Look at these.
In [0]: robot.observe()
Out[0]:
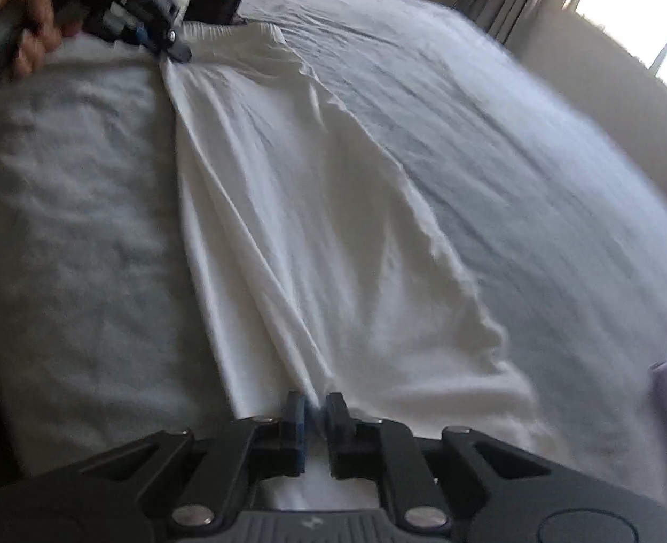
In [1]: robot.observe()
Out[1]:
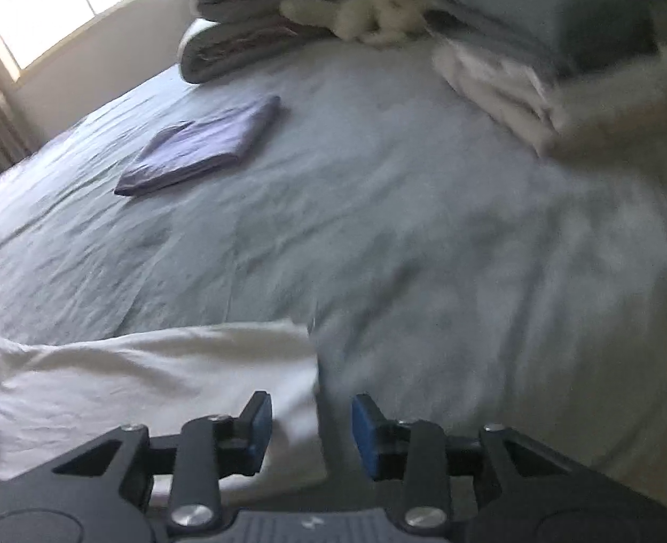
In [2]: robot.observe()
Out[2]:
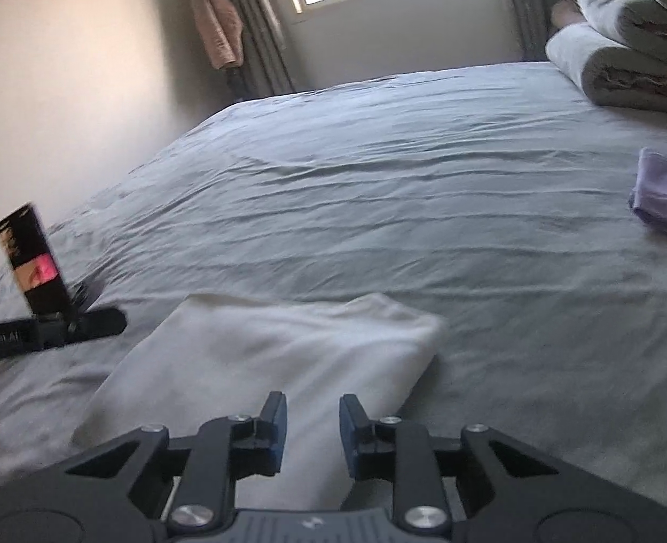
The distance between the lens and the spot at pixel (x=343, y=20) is 2.261 meters.
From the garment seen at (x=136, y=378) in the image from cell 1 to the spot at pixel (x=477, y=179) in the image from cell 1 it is 0.259 meters.
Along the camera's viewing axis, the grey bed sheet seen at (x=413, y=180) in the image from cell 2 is 0.468 meters out.
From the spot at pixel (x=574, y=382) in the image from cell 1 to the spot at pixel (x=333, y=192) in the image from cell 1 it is 0.214 meters.
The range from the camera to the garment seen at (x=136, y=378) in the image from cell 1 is 0.215 meters.
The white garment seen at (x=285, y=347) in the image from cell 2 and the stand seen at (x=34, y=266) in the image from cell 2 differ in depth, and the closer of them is the white garment.
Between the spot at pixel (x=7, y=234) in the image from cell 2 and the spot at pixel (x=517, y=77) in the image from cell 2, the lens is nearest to the spot at pixel (x=7, y=234) in the image from cell 2.
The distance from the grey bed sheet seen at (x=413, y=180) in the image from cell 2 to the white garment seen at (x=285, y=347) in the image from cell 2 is 0.306 meters.
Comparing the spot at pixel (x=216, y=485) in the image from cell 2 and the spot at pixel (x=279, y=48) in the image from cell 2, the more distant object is the spot at pixel (x=279, y=48) in the image from cell 2.
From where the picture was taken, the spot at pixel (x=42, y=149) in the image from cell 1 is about 1.397 meters away.
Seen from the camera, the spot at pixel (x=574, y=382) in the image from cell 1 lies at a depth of 0.146 meters.
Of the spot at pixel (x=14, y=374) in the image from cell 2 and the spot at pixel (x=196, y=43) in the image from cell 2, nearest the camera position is the spot at pixel (x=14, y=374) in the image from cell 2.
